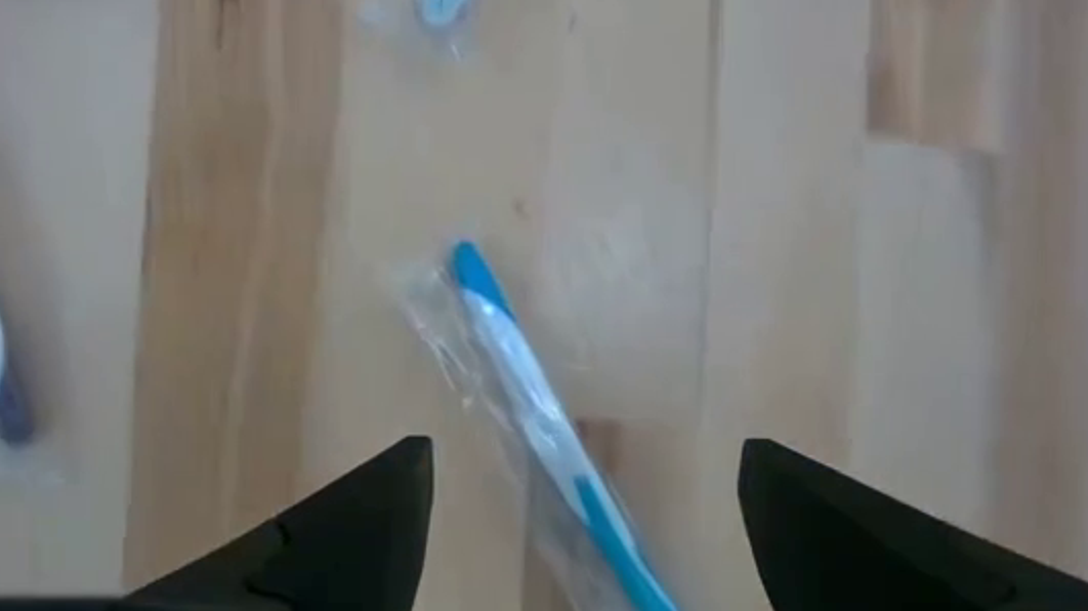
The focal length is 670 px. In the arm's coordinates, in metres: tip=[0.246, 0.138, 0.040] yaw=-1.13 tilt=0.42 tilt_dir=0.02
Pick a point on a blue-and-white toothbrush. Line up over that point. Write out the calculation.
Blue-and-white toothbrush: pixel (556, 462)
Going straight down, the gripper lands at: (530, 431)
Gap right in the image ≈ 0.006 m
Gap up in the image ≈ -0.007 m
Image right, in the arm's axes = (cos(yaw), sin(yaw)) = (cos(-1.13), sin(-1.13)) = (0.427, -0.904)
Image up, in the arm's axes = (-sin(yaw), cos(yaw)) = (0.904, 0.427)
Move = gap right × image right + gap up × image up = 0.006 × (0.427, -0.904) + (-0.007) × (0.904, 0.427) = (-0.004, -0.008) m
New position = tip + move = (0.246, 0.138) + (-0.004, -0.008) = (0.242, 0.130) m
Length of the move = √((-0.004)² + (-0.008)²) = 0.009 m
Lined up before the move (within 0.02 m)? 0.009 < 0.02, so yes
